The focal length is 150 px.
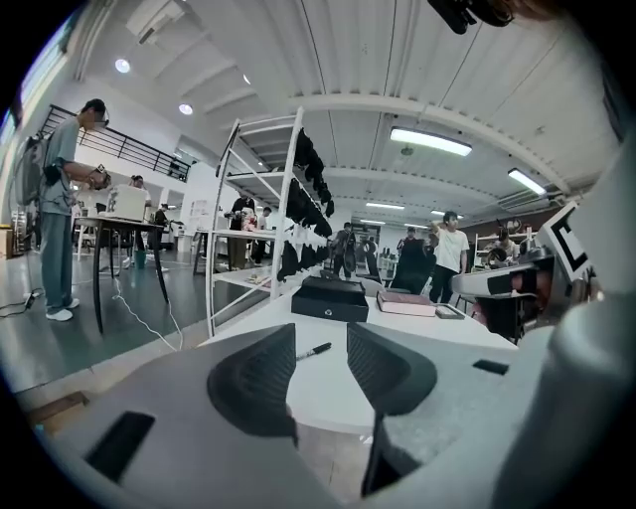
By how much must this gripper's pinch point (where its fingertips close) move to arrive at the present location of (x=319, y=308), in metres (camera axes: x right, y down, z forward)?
(-0.012, 0.118, 0.324)

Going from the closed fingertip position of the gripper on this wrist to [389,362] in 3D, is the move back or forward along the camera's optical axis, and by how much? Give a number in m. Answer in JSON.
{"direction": "back", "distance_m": 0.044}

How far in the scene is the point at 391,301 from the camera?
0.510 m

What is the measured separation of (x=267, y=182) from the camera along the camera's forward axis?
3.353ft

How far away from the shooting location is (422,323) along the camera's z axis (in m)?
0.419

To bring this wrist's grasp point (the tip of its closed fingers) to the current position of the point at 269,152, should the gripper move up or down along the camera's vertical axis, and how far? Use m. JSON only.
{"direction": "up", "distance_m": 1.031}

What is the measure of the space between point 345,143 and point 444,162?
6.569 ft

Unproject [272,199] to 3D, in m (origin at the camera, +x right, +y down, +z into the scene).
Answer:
(-0.516, -0.564, 1.520)

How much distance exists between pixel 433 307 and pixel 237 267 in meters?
2.785

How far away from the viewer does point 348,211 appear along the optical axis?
200.99 inches

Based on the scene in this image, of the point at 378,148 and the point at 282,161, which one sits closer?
the point at 282,161

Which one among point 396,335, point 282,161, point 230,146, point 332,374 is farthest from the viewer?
point 282,161

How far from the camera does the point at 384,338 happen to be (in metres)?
0.080

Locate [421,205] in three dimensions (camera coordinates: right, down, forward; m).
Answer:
(3.345, -1.543, 4.312)

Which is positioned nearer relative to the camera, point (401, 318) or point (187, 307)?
point (401, 318)

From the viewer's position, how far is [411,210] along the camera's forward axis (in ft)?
14.637

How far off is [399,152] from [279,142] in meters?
2.362

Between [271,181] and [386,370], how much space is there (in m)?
1.171

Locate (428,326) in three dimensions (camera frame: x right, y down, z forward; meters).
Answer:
(0.351, 0.244, 0.396)

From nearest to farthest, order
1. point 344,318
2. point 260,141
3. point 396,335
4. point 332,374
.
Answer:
point 396,335 → point 332,374 → point 344,318 → point 260,141

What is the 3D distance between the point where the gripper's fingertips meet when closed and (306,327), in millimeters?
306

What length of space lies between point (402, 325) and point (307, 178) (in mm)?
1293

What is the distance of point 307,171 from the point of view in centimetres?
122.4

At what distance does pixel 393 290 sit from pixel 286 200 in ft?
3.007

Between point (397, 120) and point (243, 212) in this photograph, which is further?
point (397, 120)

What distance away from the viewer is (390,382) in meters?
0.061

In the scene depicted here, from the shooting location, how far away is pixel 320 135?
2.202 m
